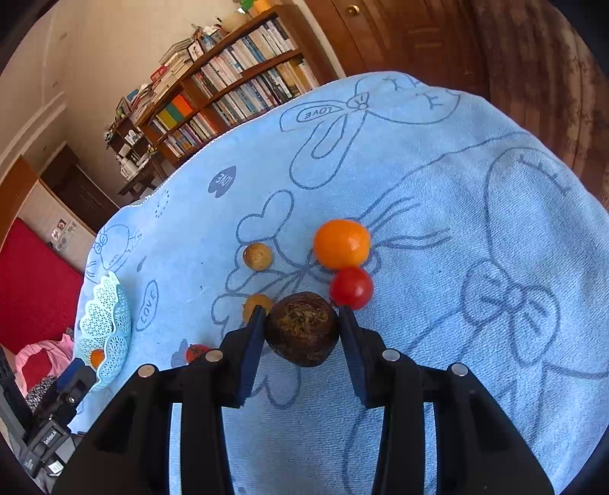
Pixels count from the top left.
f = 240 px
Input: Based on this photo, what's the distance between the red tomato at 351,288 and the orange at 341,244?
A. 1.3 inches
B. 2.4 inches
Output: A.
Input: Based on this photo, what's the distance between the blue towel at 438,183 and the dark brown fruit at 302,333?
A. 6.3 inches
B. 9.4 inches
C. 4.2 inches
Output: A.
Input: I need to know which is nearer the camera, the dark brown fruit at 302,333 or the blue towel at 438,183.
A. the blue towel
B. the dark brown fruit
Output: B.
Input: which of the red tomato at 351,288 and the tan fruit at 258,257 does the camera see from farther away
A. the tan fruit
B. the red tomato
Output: A.
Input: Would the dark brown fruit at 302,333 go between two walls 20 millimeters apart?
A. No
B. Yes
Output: A.
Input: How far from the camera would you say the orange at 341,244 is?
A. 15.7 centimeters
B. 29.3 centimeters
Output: A.
